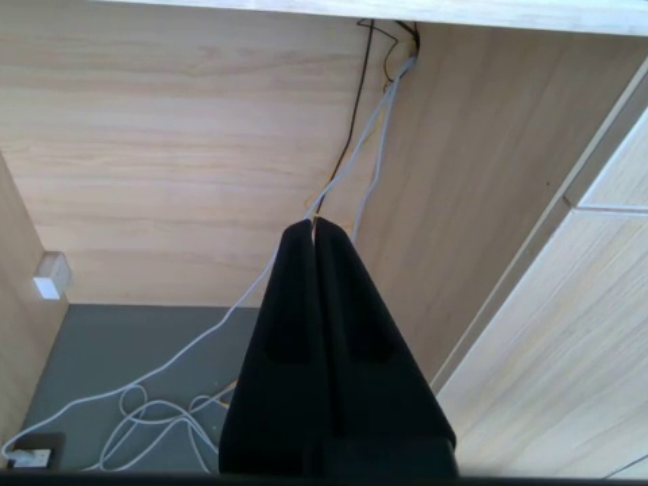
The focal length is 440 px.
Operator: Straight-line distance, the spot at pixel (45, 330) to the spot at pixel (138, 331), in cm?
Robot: About 21 cm
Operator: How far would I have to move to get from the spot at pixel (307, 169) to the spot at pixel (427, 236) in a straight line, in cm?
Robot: About 35 cm
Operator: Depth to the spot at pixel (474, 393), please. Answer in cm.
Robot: About 57 cm
